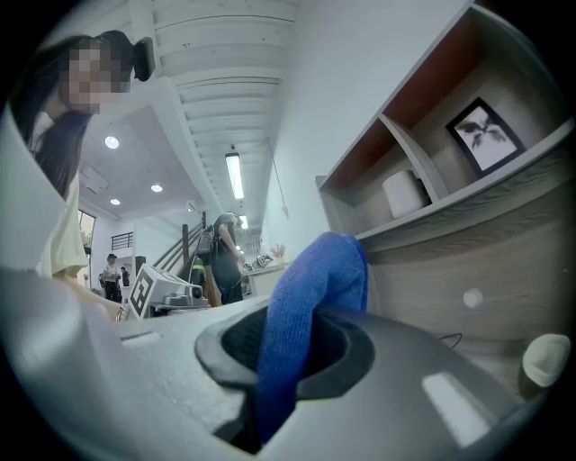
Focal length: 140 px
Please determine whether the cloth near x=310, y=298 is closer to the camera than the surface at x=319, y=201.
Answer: yes
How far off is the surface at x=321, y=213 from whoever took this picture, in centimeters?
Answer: approximately 84.6 centimeters
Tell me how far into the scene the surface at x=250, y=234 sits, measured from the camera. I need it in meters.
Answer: approximately 4.414 meters
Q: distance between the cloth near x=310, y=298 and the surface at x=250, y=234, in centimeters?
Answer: approximately 452.8 centimeters
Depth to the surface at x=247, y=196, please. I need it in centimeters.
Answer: approximately 332.8 centimeters
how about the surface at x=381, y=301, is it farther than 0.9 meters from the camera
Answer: no
